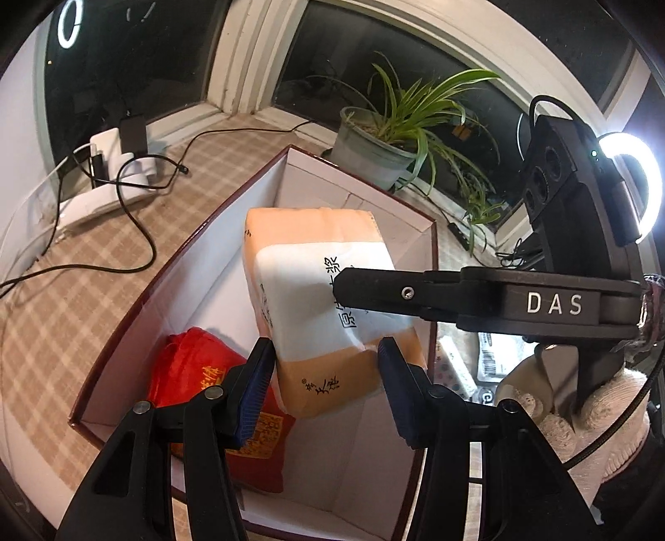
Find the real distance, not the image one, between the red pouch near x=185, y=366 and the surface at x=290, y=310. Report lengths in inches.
4.1
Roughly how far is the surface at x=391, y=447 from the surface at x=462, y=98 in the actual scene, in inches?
21.8
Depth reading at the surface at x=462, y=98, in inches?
14.0
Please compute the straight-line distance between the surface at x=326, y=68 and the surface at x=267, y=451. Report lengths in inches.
24.1
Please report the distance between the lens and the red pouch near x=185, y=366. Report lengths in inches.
5.9
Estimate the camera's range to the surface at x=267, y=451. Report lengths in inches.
5.6
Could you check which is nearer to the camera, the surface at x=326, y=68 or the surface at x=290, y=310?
surface at x=290, y=310
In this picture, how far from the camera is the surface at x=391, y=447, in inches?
5.7
